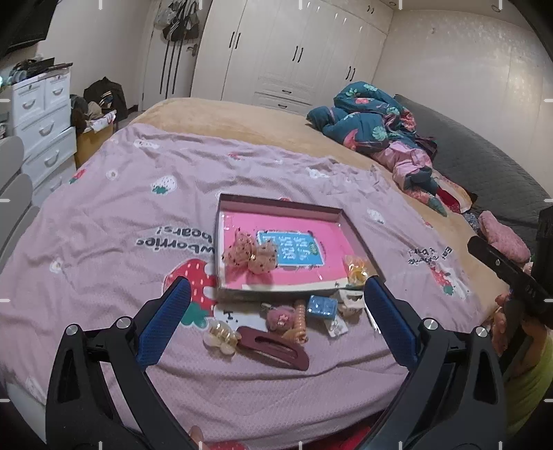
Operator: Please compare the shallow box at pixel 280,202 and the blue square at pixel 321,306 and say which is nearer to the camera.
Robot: The blue square is closer.
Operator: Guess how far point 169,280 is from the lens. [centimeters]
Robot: Its depth is about 27.4 cm.
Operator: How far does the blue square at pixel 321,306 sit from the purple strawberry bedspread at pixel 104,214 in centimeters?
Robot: Straight line: 41.8 cm.
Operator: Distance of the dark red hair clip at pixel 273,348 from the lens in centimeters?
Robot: Roughly 23.4 cm from the viewpoint.
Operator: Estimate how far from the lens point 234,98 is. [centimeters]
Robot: Close to 230.4 cm.
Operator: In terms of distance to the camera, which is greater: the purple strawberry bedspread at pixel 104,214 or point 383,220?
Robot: I think point 383,220.
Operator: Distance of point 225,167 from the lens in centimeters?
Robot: It's about 56.5 cm away.
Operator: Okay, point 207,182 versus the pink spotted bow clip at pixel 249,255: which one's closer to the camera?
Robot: The pink spotted bow clip at pixel 249,255 sits closer.
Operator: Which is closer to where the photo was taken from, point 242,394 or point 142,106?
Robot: I'd say point 242,394.
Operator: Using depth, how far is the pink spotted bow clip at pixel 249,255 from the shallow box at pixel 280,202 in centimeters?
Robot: Somewhere around 17.3 cm.
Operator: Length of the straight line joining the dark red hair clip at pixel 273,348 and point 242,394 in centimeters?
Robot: They're about 7.4 cm apart.
